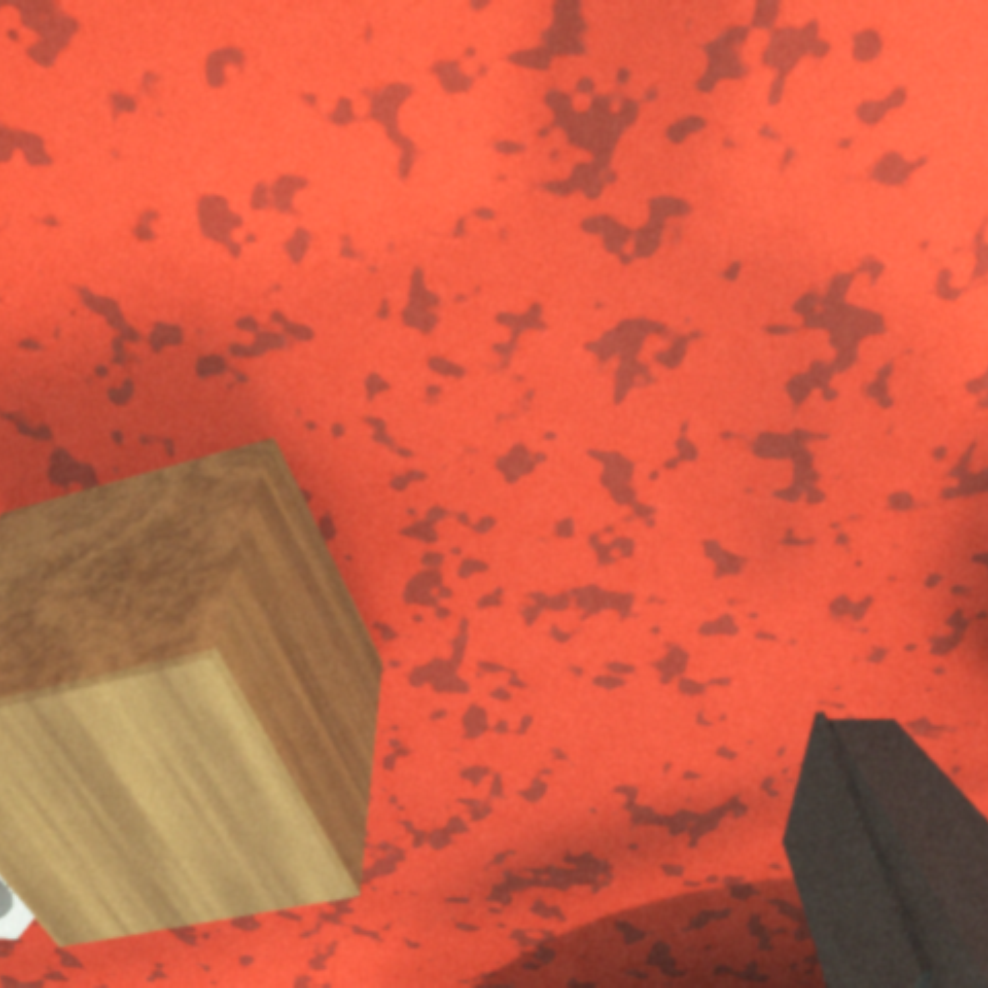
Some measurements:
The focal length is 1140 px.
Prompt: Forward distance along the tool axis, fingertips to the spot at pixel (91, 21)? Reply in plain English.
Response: Around 1.9 cm forward.

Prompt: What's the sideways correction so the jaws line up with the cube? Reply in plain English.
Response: 1.0 cm left to line up with the cube.

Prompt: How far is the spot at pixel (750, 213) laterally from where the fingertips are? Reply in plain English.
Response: It's 3.5 cm right.

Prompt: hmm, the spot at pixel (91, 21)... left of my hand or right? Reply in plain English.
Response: Left, that's it.

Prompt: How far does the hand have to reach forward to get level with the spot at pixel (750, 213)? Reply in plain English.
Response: 1.7 cm ahead.

